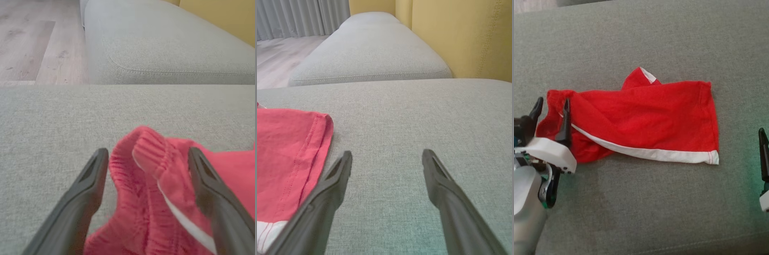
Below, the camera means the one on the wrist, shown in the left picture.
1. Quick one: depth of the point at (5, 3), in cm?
240.8 centimeters
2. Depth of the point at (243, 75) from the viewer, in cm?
50.8 centimeters
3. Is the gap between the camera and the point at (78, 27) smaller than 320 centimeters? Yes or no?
yes
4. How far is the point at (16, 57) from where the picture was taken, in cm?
126.5 centimeters
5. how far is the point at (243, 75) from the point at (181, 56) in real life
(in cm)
17.8 centimeters
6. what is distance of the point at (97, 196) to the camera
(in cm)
8.3 centimeters
